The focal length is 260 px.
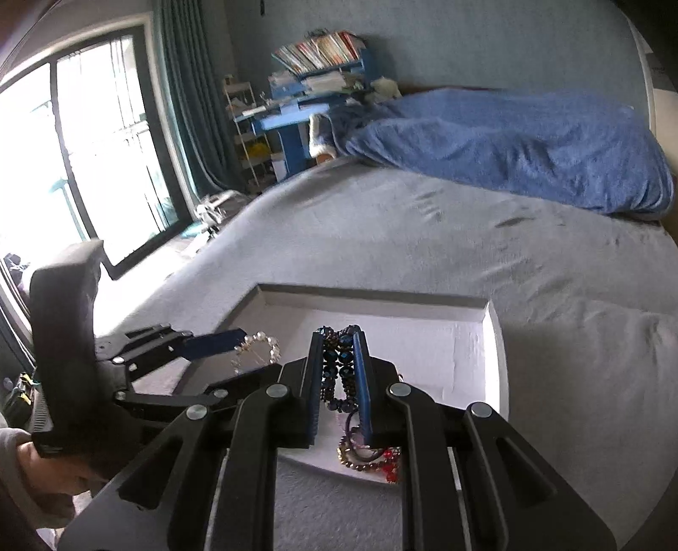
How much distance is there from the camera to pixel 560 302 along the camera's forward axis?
252 mm

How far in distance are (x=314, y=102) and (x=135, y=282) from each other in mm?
1601

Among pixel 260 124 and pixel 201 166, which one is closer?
pixel 260 124

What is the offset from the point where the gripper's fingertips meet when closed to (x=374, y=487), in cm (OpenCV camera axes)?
(2.8, 12.3, 2.0)

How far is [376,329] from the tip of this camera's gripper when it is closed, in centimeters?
16.2

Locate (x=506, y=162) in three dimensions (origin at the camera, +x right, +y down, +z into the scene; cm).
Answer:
(51.5, -34.8, 60.9)

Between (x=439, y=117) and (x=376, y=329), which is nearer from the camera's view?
(x=376, y=329)

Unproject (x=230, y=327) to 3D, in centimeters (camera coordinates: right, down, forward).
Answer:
(-12.8, 6.0, 29.5)

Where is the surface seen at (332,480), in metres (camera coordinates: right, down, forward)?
(-0.003, 0.159, 0.160)

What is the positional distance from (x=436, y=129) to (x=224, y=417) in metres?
0.955

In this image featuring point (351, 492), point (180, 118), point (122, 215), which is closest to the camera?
point (351, 492)

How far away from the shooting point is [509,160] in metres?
0.601

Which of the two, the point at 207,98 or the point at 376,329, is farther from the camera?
the point at 207,98

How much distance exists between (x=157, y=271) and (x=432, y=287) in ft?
5.524

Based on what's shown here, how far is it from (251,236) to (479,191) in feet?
2.021

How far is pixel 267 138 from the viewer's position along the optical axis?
6.491 ft

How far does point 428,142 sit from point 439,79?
2.794 feet

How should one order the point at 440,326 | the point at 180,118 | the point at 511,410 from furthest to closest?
the point at 180,118, the point at 440,326, the point at 511,410

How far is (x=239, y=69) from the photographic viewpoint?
63.72 inches

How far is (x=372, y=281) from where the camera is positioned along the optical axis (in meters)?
0.365

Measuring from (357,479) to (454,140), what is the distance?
0.890 m

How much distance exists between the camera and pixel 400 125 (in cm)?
80.5

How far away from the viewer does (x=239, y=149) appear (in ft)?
6.188

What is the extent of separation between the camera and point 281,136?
166.3 cm

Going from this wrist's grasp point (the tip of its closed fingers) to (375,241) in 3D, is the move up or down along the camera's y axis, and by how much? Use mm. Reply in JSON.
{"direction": "up", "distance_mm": 100}

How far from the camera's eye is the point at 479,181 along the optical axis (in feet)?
2.220

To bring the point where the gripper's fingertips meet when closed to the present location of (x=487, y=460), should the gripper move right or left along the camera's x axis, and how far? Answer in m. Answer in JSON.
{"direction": "right", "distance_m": 0.035}
